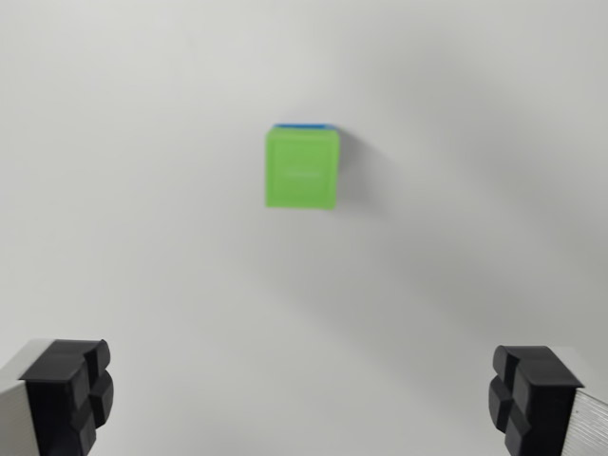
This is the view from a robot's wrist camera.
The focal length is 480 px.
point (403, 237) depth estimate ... 484 mm
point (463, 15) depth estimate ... 429 mm
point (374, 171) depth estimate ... 466 mm
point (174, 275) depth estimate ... 495 mm
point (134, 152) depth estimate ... 461 mm
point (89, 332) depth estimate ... 513 mm
